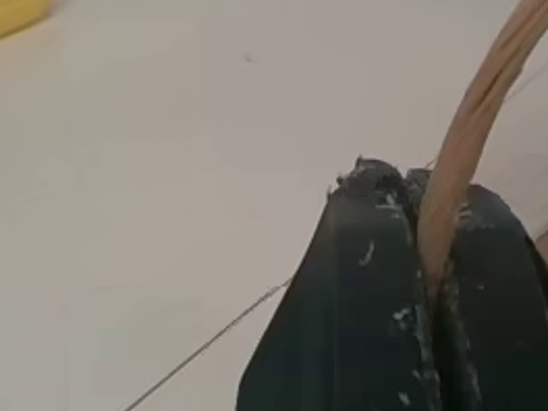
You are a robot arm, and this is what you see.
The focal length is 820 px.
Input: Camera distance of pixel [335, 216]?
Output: Close to 3.0 inches.
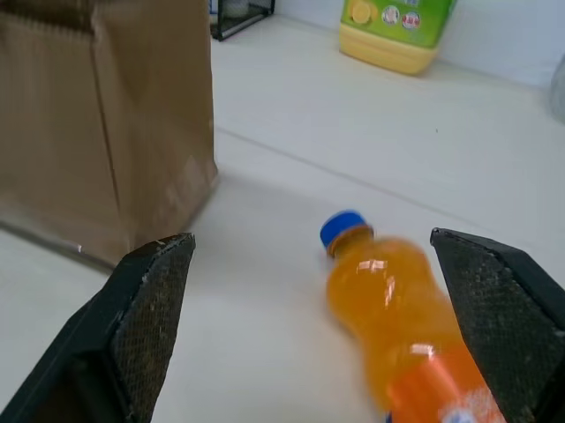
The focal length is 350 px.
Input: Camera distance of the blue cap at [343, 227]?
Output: Close to 8.1 inches.
